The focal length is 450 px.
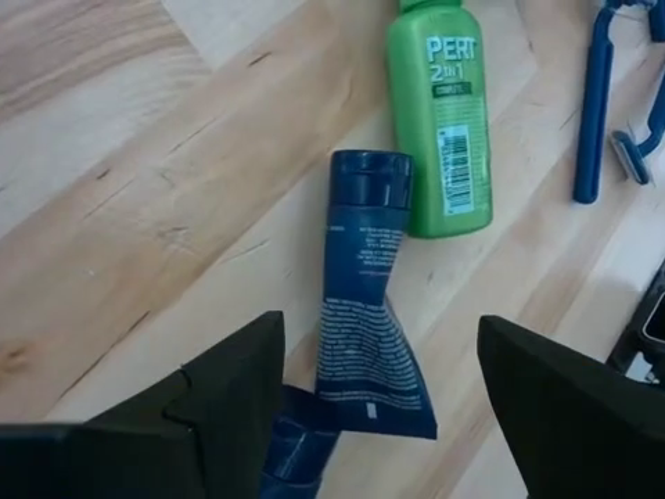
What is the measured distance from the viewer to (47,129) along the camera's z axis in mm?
117

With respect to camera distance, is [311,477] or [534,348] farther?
[311,477]

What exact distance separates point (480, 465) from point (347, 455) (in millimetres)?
89

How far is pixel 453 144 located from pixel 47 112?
12.3 centimetres

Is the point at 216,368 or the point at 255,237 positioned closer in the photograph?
the point at 216,368

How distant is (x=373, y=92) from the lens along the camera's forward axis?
168 millimetres

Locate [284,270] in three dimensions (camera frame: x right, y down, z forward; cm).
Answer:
(-1.7, 0.8, 15.7)

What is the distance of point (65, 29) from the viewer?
11.7cm

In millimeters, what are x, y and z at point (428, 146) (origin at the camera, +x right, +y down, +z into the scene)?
(34, -36, 156)

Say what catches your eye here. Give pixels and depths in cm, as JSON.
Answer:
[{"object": "dark blue tube", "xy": [366, 323], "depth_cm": 14.5}]

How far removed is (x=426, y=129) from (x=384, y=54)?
0.121 feet

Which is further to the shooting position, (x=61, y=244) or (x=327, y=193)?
(x=327, y=193)

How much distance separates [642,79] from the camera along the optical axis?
0.894ft

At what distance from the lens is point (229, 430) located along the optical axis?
0.070m

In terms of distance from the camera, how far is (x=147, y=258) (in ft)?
0.437

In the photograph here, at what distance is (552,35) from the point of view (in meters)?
0.221

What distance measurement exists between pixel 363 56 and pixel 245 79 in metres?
0.048

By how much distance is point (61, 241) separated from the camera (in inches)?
4.78
